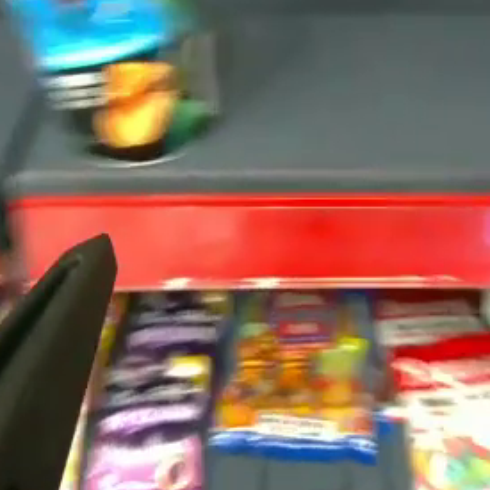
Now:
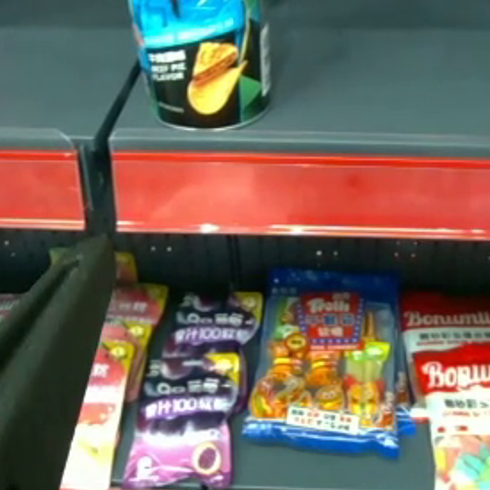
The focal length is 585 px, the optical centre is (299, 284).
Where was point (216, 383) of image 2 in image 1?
[181, 390]
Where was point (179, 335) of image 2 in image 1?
[140, 337]
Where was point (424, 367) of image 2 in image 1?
[402, 364]
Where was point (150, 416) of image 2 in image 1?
[113, 428]
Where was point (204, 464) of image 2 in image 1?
[172, 479]
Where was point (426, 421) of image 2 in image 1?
[404, 421]
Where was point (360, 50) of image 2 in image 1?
[320, 45]
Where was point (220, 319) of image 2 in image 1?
[183, 317]
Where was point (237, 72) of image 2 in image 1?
[166, 95]
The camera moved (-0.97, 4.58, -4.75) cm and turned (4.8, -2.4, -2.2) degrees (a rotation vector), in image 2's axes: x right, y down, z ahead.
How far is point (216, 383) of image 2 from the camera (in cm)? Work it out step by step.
In image 1: (181, 390)
Lens distortion: small
With the camera's turn undone = (181, 390) rotated by (-4.8, 2.4, 2.2) degrees = (199, 436)
Disparity in y = 436 - 383 = 53 px
Pixels from centre = 436 - 284 = 152 px
Depth = (focal length × move down - pixels from centre × move ahead) / disparity = (585 × 4.58 - 152 × (-4.75)) / 53 = (2679.3 - (-722)) / 53 = 3401.3 / 53 = 64.2 cm
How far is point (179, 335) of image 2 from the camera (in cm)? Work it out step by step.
In image 1: (140, 337)
Lens distortion: small
With the camera's turn undone = (140, 337) rotated by (-4.8, 2.4, 2.2) degrees = (162, 380)
Disparity in y = 380 - 335 = 45 px
Pixels from centre = 380 - 284 = 96 px
Depth = (focal length × move down - pixels from centre × move ahead) / disparity = (585 × 4.58 - 96 × (-4.75)) / 45 = (2679.3 - (-456)) / 45 = 3135.3 / 45 = 69.7 cm
